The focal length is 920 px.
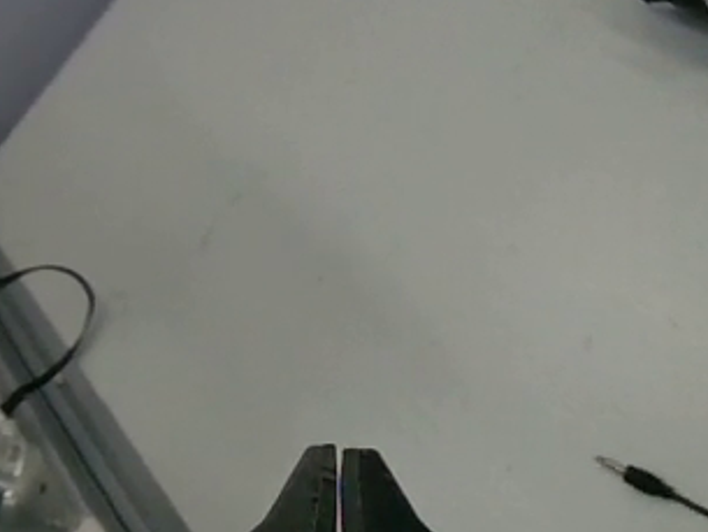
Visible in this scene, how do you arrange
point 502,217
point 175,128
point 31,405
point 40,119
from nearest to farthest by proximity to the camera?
point 502,217 → point 31,405 → point 175,128 → point 40,119

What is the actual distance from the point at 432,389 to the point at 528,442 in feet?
0.19

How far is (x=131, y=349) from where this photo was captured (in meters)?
0.56

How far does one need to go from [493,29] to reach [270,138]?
0.494 feet

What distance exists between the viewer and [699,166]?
1.356 feet

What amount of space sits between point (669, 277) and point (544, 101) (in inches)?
4.79

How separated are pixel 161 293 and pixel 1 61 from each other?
0.30 meters

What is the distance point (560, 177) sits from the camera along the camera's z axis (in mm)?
449

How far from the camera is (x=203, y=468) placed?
0.49 metres

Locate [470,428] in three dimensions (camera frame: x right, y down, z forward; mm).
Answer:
(54, 76, 421)

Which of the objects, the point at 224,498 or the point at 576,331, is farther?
the point at 224,498

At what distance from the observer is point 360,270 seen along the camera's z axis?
1.611 feet

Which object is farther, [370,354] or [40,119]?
[40,119]

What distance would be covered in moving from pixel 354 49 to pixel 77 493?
0.31 m

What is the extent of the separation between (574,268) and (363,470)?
31.2 cm

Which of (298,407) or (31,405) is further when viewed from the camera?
(31,405)

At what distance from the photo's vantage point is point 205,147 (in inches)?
23.54

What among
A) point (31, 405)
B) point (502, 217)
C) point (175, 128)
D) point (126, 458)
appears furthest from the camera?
point (175, 128)

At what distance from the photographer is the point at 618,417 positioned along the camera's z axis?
38.6 cm

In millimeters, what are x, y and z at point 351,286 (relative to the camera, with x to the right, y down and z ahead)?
(-1, 12, 490)

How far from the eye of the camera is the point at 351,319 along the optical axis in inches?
18.94

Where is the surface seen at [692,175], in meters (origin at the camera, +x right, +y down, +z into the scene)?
(0.153, -0.040, 0.413)

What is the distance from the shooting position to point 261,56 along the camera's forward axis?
1.982 ft
